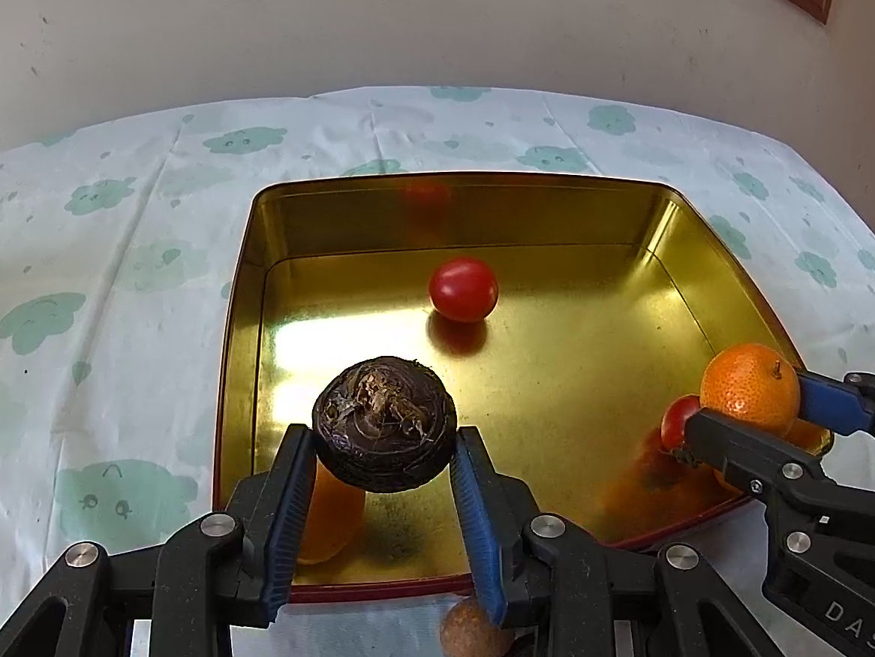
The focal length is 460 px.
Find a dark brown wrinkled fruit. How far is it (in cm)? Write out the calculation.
Pixel: (384, 435)
Opposite edges: (316, 435), (456, 414)
Size in pixels = √((456 − 316)² + (435 − 414)²) = 142 px
Real size ≈ 3.6 cm
Depth = focal length × real size / size in pixels = 460 × 3.6 / 142 = 11.7 cm
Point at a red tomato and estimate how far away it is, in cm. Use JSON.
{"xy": [463, 290], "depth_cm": 20.4}
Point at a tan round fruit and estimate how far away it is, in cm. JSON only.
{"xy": [473, 636], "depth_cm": 11.2}
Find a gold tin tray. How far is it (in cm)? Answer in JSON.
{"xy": [566, 219], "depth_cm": 24.3}
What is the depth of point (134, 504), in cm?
15.6
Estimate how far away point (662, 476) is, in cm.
16.5
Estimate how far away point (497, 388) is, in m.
0.196
